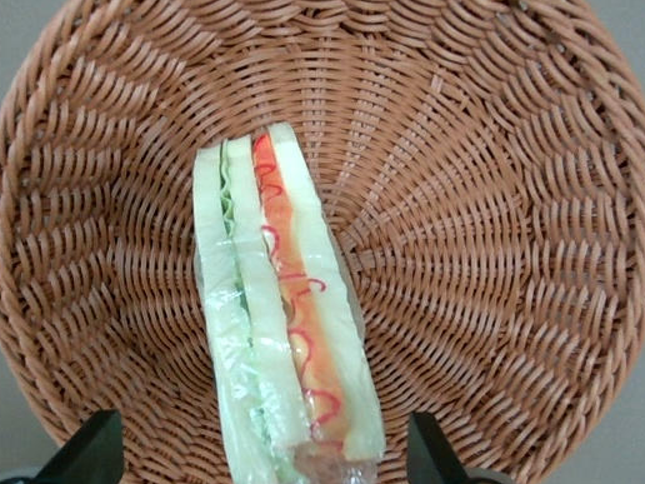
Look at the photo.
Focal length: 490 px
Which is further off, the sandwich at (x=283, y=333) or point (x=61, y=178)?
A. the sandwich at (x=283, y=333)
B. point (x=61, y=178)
B
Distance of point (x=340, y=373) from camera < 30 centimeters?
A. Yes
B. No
A
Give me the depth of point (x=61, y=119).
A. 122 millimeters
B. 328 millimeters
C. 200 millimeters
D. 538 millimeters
C
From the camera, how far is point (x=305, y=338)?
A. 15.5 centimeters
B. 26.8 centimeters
A
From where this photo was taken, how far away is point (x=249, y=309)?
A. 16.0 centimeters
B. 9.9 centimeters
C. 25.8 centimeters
A
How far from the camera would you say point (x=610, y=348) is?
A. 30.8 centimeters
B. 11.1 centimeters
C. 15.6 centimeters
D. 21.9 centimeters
D
